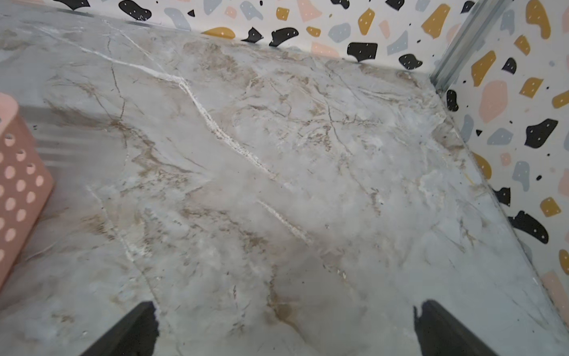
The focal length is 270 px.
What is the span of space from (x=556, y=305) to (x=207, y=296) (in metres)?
0.40

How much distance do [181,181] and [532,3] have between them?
52.2cm

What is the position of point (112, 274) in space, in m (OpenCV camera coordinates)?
(-0.135, 0.070, 0.219)

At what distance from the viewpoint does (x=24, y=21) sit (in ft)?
1.21

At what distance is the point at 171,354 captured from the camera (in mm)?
199

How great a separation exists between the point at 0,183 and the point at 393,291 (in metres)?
0.31

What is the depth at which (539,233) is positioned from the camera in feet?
1.13

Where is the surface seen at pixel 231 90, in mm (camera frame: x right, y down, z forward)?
(-73, -113, 365)

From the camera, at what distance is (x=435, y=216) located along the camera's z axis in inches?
12.05

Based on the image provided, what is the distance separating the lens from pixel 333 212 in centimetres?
28.5

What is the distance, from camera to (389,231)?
0.933 ft

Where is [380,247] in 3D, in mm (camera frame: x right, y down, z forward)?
(96, 64, 272)

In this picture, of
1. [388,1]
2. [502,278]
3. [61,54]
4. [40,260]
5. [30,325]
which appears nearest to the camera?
[30,325]

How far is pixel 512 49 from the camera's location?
392 millimetres

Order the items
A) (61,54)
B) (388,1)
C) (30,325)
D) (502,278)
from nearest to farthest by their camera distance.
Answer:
(30,325) → (502,278) → (61,54) → (388,1)

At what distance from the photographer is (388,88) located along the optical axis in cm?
43.3

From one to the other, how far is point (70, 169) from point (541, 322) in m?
0.46

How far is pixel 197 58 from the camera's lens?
0.39 metres

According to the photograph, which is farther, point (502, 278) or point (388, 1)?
point (388, 1)

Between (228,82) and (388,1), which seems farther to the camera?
(388,1)

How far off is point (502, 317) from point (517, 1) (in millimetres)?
419

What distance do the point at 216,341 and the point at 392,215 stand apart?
20.4cm

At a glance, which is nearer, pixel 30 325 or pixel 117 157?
pixel 30 325
